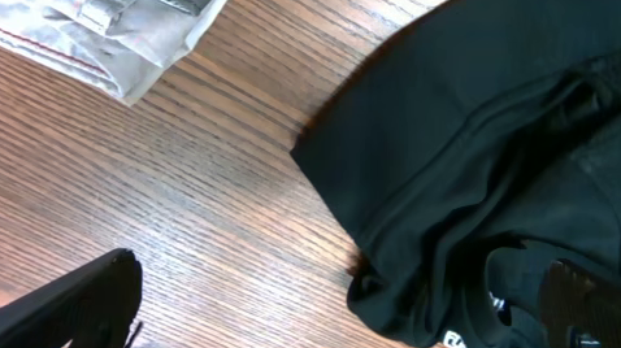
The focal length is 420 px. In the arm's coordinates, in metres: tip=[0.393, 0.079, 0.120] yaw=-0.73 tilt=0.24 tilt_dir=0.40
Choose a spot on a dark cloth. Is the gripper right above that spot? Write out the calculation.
Dark cloth: at (525, 144)
Where the gripper would land: (317, 136)
Offset right in the image ≈ 0.105 m
Offset up in the image ≈ -0.004 m
Image right, in the arm's axes = (cos(yaw), sin(yaw)) = (cos(-0.73), sin(-0.73)) = (0.745, -0.667)
Image up, in the arm's axes = (-sin(yaw), cos(yaw)) = (0.667, 0.745)
Move = offset right × image right + offset up × image up = 0.105 × (0.745, -0.667) + (-0.004) × (0.667, 0.745) = (0.076, -0.073) m
New position = tip + move = (0.393, 0.079) + (0.076, -0.073) = (0.469, 0.006) m
Length of the move = √(0.076² + (-0.073)²) = 0.105 m
Lined up (within 0.02 m)? 0.105 ≥ 0.02, so no
